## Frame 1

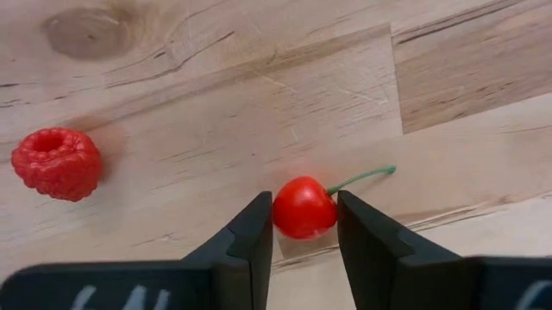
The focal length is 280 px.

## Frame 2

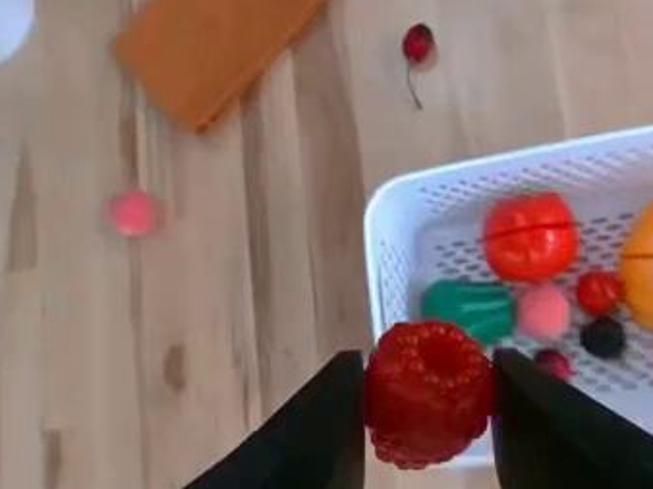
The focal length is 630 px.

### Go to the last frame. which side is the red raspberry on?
right

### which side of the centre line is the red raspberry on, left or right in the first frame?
left

